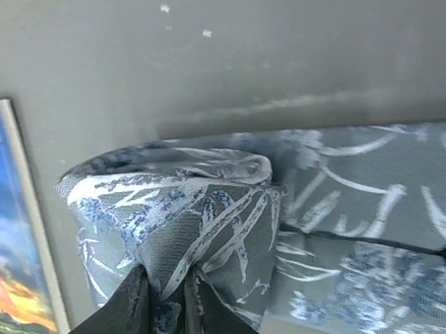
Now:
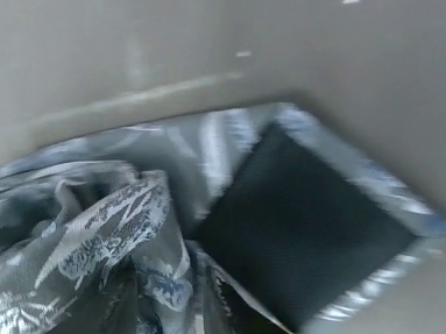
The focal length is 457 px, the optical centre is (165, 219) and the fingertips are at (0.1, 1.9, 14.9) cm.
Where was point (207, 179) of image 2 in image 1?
out of view
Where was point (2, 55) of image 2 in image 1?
[244, 34]
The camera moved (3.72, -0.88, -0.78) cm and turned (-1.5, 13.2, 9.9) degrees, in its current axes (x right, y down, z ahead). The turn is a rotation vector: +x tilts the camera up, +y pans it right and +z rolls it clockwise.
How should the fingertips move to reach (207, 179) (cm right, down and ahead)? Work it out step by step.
In image 1: out of view, so can't triangulate
Depth by eye ≈ 14.3 cm
Right of the camera = (x - centre x) × depth / focal length = (207 - 165) × 14.3 / 457 = 1.3 cm
Down from the camera = (y - centre y) × depth / focal length = (179 - 219) × 14.3 / 457 = -1.3 cm
Offset = (right, down, depth) - fingertips = (1.3, -1.3, 14.3) - (0.1, 1.9, 14.9) = (1.2, -3.2, -0.6) cm
Would closing now pinch that exact spot? no
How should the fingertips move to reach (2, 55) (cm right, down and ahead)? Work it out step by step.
In image 1: (244, 34)
Lens distortion: small
With the camera's turn undone = (244, 34) rotated by (1.5, -13.2, -9.9) degrees = (105, 19)
Disparity in x = 105 - 2 = 103 px
Pixels from centre = 105 - 165 = -60 px
Depth = (focal length × move right - pixels from centre × move ahead) / disparity = (457 × 3.72 - (-60) × (-0.78)) / 103 = (1700.04 - 46.8) / 103 = 1653.24 / 103 = 16.1 cm
Right of the camera = (x - centre x) × depth / focal length = (2 - 165) × 16.1 / 457 = -5.7 cm
Down from the camera = (y - centre y) × depth / focal length = (55 - 219) × 16.1 / 457 = -5.8 cm
Offset = (right, down, depth) - fingertips = (-5.7, -5.8, 16.1) - (0.1, 1.9, 14.9) = (-5.8, -7.7, 1.2) cm
Would closing now pinch that exact spot? no
